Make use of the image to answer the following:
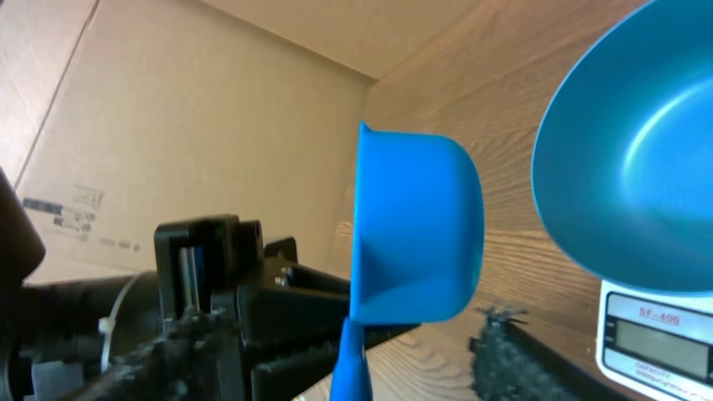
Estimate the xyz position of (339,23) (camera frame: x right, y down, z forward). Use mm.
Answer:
(-29, -359, 741)

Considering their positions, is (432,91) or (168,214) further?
(168,214)

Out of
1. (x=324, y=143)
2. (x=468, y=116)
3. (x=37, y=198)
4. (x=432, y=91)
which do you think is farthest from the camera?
(x=324, y=143)

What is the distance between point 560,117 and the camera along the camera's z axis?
0.26 meters

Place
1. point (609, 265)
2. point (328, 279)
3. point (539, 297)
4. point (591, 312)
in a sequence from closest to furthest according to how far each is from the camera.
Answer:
1. point (328, 279)
2. point (609, 265)
3. point (591, 312)
4. point (539, 297)

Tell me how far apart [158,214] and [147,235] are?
5.0 cm

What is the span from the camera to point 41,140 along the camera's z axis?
0.70 metres

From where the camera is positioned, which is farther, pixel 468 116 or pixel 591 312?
pixel 468 116

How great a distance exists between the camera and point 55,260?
2.338 feet

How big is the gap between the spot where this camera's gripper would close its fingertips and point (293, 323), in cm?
5.1

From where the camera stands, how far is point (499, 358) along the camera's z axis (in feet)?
0.27

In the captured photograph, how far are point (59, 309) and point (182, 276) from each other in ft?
0.18

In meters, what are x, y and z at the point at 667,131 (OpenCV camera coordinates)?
(0.213, -0.045, 0.242)

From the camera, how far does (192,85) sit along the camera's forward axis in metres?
0.81

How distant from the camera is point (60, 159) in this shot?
0.71m

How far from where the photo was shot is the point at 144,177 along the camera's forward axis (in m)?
0.78

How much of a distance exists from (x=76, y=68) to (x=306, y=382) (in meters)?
0.86

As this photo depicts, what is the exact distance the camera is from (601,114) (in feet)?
0.85

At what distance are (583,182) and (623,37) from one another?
0.318ft

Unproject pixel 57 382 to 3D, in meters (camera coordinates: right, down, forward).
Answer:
(-0.109, 0.068, 0.132)

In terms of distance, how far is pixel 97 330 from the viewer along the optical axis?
136 millimetres

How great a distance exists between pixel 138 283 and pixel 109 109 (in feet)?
2.49

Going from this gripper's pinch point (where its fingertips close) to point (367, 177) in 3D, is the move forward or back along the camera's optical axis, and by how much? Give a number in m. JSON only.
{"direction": "forward", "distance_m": 0.032}

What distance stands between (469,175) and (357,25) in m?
0.69

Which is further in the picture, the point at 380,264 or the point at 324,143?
the point at 324,143

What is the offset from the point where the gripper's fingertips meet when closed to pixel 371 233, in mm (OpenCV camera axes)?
(6, -23, 27)

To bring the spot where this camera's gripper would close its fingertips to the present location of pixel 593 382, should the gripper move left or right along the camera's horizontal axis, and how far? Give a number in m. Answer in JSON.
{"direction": "right", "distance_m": 0.041}
